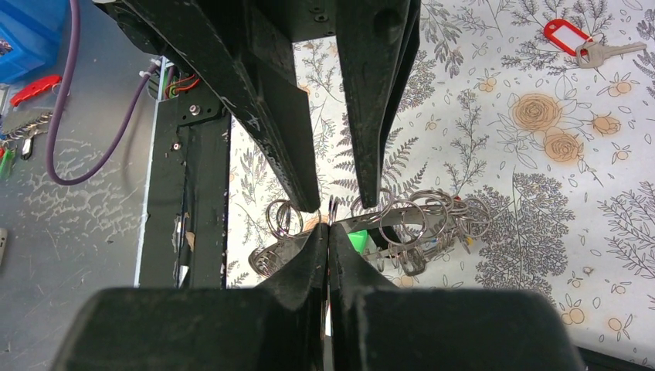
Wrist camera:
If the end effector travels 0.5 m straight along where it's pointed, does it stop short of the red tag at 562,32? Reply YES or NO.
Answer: NO
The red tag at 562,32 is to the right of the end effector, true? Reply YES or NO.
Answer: YES
